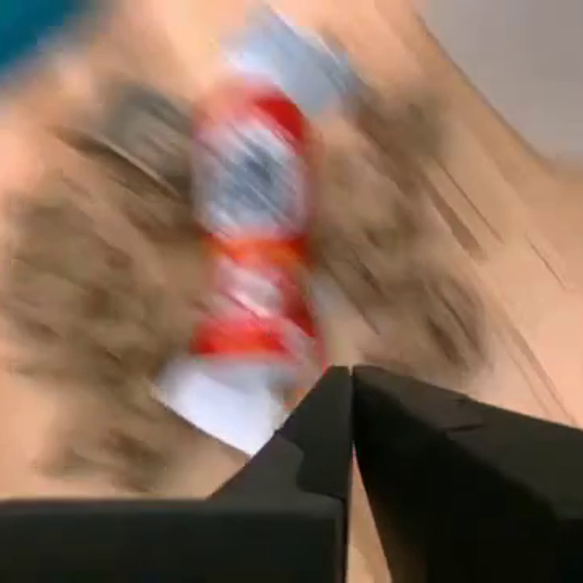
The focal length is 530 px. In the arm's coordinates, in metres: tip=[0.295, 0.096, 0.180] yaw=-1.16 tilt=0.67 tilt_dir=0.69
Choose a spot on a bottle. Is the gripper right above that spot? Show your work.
Bottle: at (250, 243)
Where the gripper would land: (392, 421)
Offset right in the image ≈ -0.063 m
Offset up in the image ≈ 0.085 m
Image right, in the arm's axes = (cos(yaw), sin(yaw)) = (cos(-1.16), sin(-1.16)) = (0.399, -0.917)
Image up, in the arm's axes = (-sin(yaw), cos(yaw)) = (0.917, 0.399)
Move = offset right × image right + offset up × image up = -0.063 × (0.399, -0.917) + 0.085 × (0.917, 0.399) = (0.053, 0.092) m
Target = tip + move = (0.295, 0.096) + (0.053, 0.092) = (0.348, 0.188) m
Length of the move = √(0.053² + 0.092²) = 0.106 m
Lined up (within 0.02 m)? 0.106 ≥ 0.02, so no
